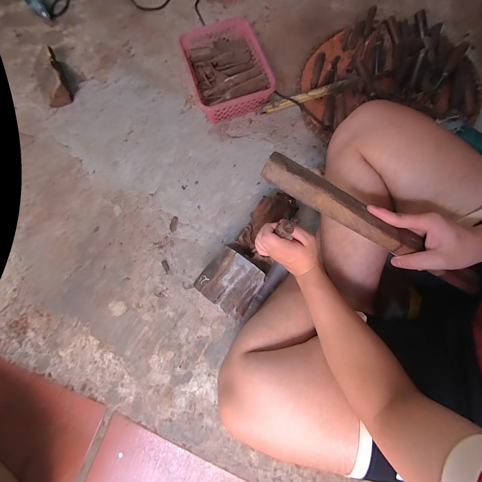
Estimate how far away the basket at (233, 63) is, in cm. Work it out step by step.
Opposite edges: (214, 22), (243, 115)
Physical size: about 30.9 cm
Size in pixels = sqrt((243 - 214)^2 + (115 - 22)^2) = 97 px
Focal length: about 220 px
Distance from the camera = focal length * physical size / size in pixels = 220 * 30.9 / 97 = 70.1 cm
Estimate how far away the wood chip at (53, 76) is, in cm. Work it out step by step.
Opposite edges: (43, 46), (65, 105)
Physical size: about 20.7 cm
Size in pixels = sqrt((65 - 43)^2 + (105 - 46)^2) = 63 px
Distance from the camera = focal length * physical size / size in pixels = 220 * 20.7 / 63 = 72.3 cm
